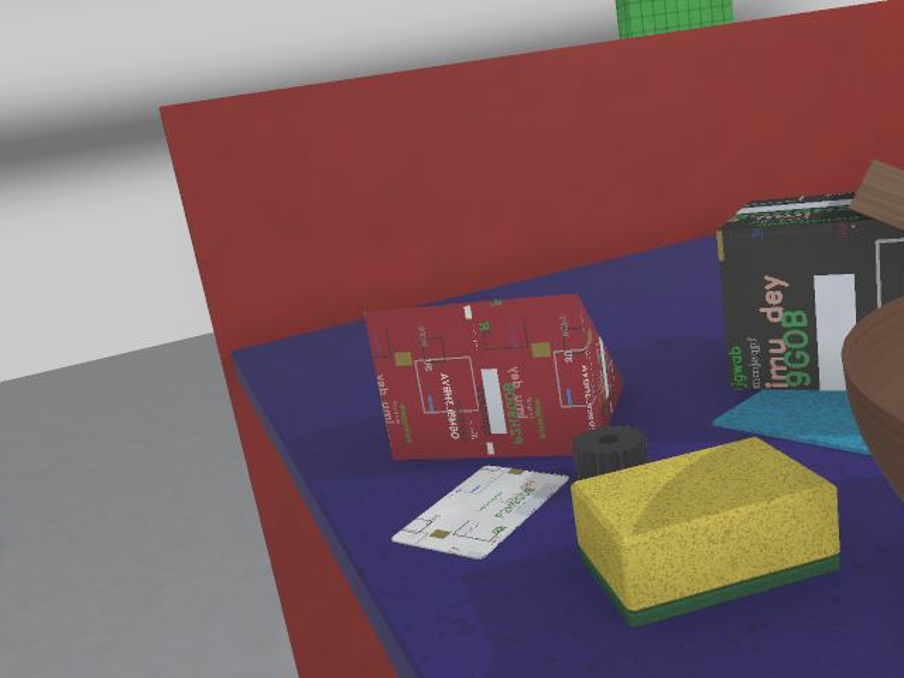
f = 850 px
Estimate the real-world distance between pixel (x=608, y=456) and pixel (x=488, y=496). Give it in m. 0.07m
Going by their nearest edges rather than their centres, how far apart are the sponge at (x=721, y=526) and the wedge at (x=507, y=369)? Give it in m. 0.10m
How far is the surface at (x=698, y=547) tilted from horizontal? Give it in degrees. 90 deg
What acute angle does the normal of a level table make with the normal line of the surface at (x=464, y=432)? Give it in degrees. 90 deg
